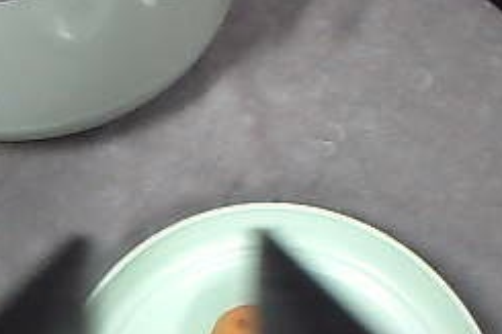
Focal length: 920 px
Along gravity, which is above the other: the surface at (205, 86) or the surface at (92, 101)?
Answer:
The surface at (92, 101)
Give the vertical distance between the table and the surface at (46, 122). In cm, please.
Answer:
Approximately 4.3 cm
